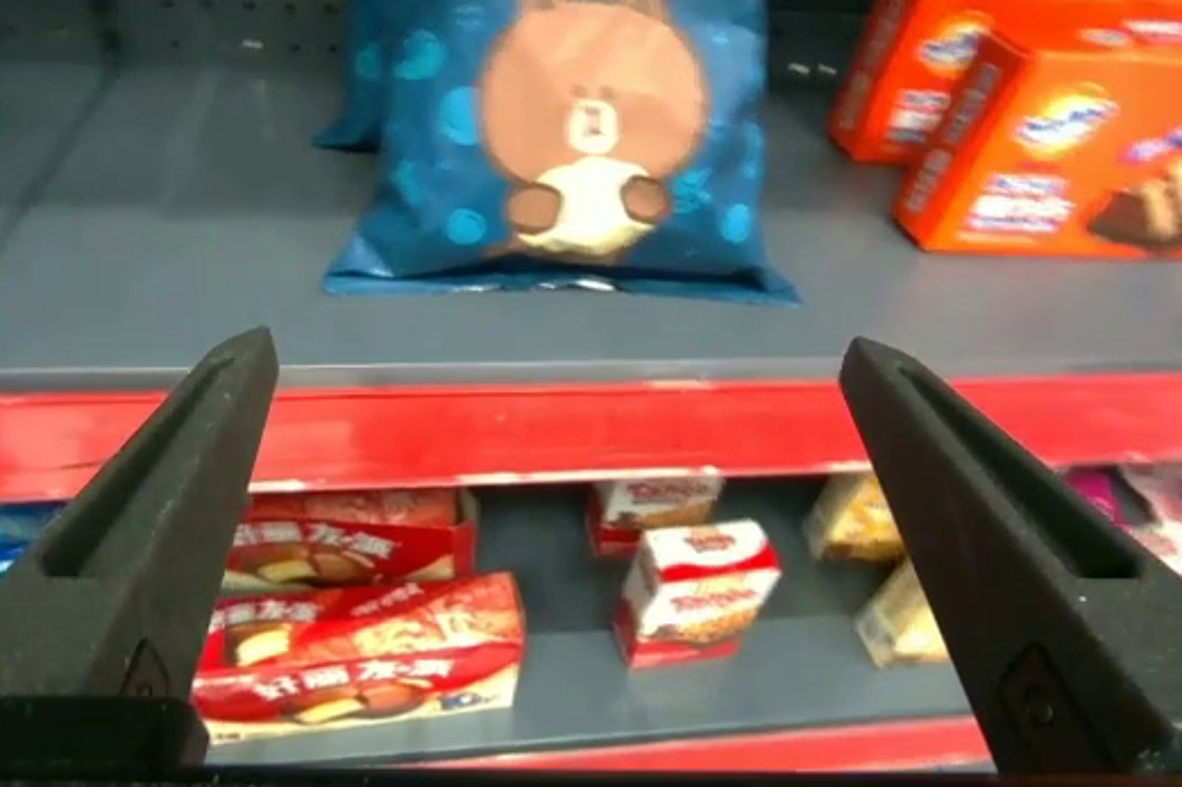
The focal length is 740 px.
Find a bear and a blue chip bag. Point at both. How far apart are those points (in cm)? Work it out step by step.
Bear: pixel (593, 80), depth: about 27.0 cm
Blue chip bag: pixel (572, 155), depth: about 27.7 cm
Difference across the image: about 2.6 cm
Depth difference = 27.7 - 27.0 = 0.7 cm
Distance = sqrt(difference across the image^2 + depth difference^2) = sqrt(2.6^2 + 0.7^2) = 2.7 cm
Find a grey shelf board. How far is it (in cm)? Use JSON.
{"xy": [180, 234], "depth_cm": 34.0}
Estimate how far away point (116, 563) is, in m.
0.078
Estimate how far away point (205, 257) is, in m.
0.328
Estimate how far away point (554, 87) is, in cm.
26.9
